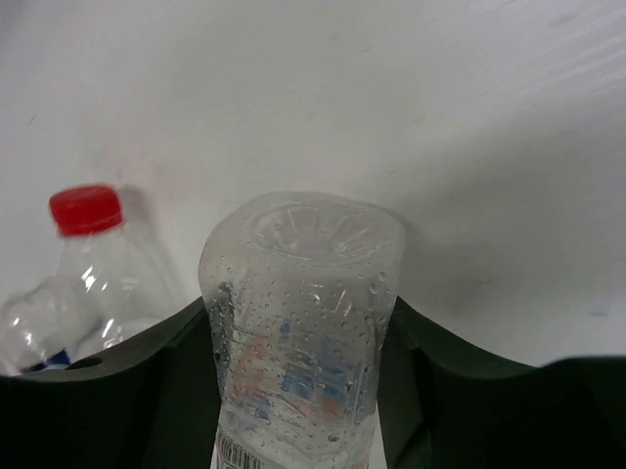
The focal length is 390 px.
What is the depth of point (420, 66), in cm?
12.3
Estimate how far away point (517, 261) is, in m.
0.133
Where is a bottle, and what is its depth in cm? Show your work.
Location: (122, 295)
Edges: (59, 277), (148, 257)
Size in pixels = sqrt((148 - 59)^2 + (277 - 257)^2) = 91 px
Real size: about 5.0 cm
Distance = focal length * real size / size in pixels = 390 * 5.0 / 91 = 21.4 cm
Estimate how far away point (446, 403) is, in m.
0.058
